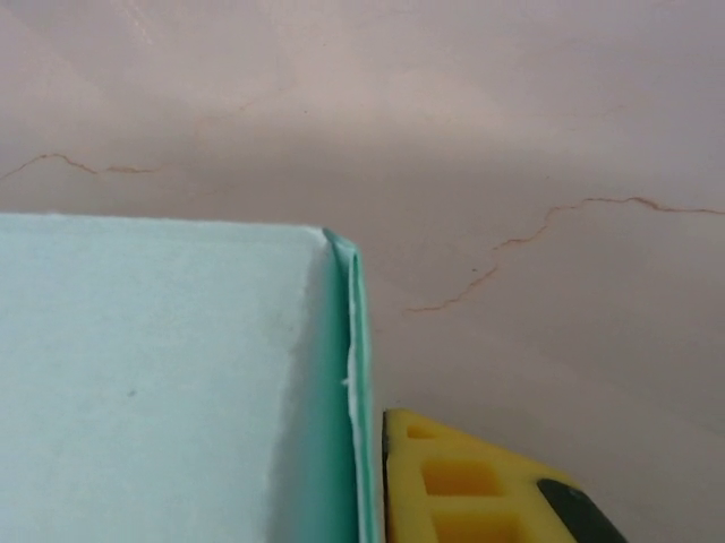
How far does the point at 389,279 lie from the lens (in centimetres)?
14.8

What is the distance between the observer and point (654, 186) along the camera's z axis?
0.447 ft

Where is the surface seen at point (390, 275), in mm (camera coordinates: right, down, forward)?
(10, 1, 148)

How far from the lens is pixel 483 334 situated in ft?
0.44

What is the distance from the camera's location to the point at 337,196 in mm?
164

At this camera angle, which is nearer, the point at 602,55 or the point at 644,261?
the point at 644,261

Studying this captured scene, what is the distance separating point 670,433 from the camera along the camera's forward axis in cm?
11.4

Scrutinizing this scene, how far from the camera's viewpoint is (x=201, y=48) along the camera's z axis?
0.699 ft

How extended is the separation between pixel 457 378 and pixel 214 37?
19.3 cm

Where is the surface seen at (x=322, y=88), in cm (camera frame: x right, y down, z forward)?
(-1.6, -7.6, 18.4)

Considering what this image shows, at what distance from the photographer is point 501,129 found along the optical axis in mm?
156

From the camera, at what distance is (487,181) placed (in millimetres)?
151

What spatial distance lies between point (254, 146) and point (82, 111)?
10.6 centimetres

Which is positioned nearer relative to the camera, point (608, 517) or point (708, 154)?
point (608, 517)

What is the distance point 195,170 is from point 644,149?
0.17m

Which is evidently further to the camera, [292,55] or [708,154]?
[292,55]

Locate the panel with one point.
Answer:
[148, 375]

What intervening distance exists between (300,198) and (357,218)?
0.03 m
